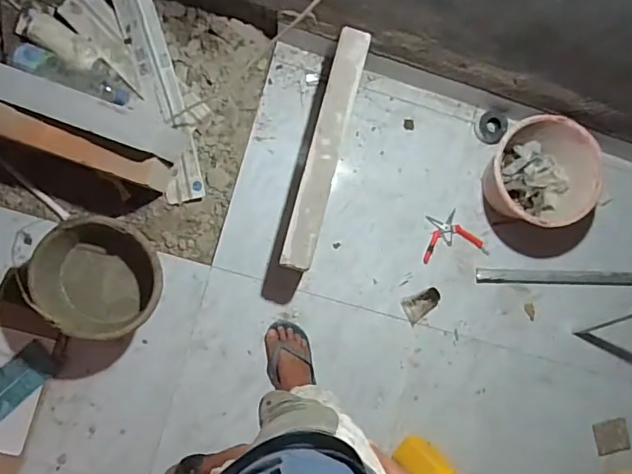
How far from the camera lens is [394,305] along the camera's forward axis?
1416mm

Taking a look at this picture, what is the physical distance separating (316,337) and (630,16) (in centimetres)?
102.1

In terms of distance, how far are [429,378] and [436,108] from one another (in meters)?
0.801

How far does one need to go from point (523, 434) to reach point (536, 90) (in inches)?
38.10

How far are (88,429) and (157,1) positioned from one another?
3.902 feet

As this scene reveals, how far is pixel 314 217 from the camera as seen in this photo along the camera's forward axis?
3.941 ft

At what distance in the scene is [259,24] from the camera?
147.3 centimetres

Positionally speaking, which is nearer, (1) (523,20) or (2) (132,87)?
(1) (523,20)

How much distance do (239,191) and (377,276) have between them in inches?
17.98

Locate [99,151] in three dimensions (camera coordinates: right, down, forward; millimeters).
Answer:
(-507, -201, 1191)

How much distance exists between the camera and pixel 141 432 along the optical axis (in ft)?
4.272

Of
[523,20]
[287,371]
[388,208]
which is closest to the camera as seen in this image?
[523,20]

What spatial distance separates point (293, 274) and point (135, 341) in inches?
17.89

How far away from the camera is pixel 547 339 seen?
1.447 m

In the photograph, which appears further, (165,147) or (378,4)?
(165,147)

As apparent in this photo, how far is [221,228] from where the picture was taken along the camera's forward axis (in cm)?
140.5

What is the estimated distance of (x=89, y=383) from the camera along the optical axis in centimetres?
132.9

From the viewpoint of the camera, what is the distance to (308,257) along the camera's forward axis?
1.200 metres

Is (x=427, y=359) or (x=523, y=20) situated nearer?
(x=523, y=20)

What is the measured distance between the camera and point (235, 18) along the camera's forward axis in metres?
1.480

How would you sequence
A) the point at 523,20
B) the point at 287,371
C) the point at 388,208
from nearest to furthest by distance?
the point at 523,20 → the point at 287,371 → the point at 388,208

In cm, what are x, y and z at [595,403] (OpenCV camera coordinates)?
(81.9, 48.6, 144.6)

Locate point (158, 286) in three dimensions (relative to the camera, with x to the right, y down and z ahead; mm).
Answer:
(-366, 116, 1172)
